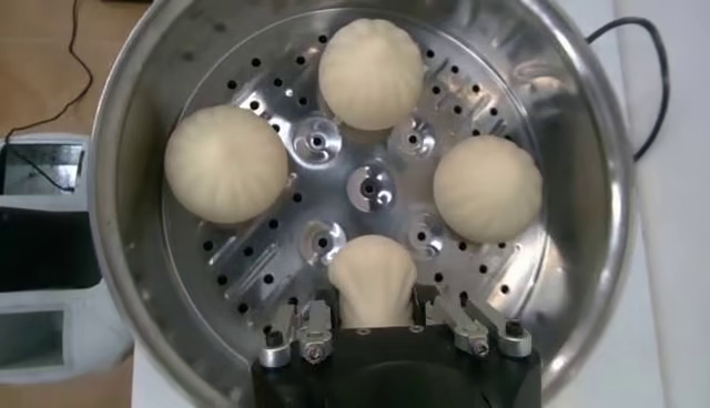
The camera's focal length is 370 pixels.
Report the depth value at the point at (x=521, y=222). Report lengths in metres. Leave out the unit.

0.23

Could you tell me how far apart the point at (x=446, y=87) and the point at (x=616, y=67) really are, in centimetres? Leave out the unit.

36

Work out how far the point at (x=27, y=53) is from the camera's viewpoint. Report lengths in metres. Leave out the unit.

1.10

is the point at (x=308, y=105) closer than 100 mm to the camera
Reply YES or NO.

NO

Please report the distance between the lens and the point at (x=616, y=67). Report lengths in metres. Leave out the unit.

0.48

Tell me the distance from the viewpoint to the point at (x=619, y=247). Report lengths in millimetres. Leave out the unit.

206

